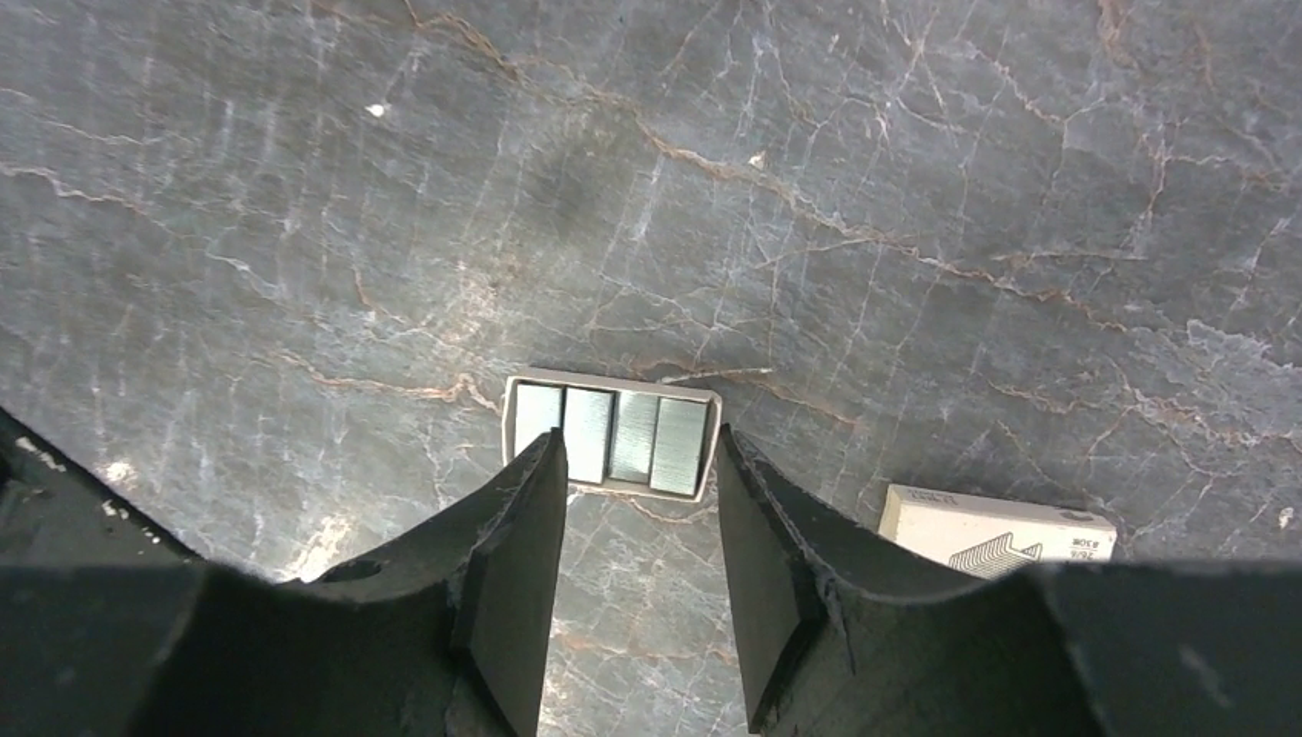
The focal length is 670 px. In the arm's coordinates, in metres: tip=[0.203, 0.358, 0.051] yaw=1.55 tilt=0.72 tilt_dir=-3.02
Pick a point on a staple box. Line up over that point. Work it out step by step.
Staple box: pixel (983, 536)
Going straight down, the gripper lands at: (658, 408)
Error right in the image ≈ 0.086 m
Error up in the image ≈ -0.029 m
Image right, in the arm's axes = (cos(yaw), sin(yaw)) = (cos(1.55), sin(1.55)) = (0.021, 1.000)
Image up, in the arm's axes = (-sin(yaw), cos(yaw)) = (-1.000, 0.021)
Move = error right × image right + error up × image up = 0.086 × (0.021, 1.000) + (-0.029) × (-1.000, 0.021) = (0.031, 0.085) m
Target = tip + move = (0.203, 0.358) + (0.031, 0.085) = (0.234, 0.443) m
Length of the move = √(0.031² + 0.085²) = 0.090 m
Lined up before the move (within 0.02 m)? 0.090 ≥ 0.02, so no
